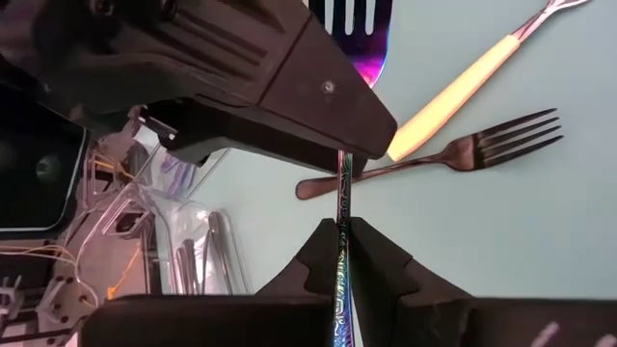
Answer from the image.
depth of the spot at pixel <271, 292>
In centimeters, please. Roughly 5.8 centimeters.
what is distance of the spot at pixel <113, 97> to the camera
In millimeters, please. Estimated at 79 millimeters.
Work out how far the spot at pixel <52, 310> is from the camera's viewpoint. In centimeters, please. About 340.6 centimeters from the camera.
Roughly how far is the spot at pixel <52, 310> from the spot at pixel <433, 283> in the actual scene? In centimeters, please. They're about 464.7 centimeters apart.
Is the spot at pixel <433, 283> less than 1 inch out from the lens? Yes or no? no
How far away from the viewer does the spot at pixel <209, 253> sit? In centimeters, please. The spot at pixel <209, 253> sits about 37.6 centimeters away.
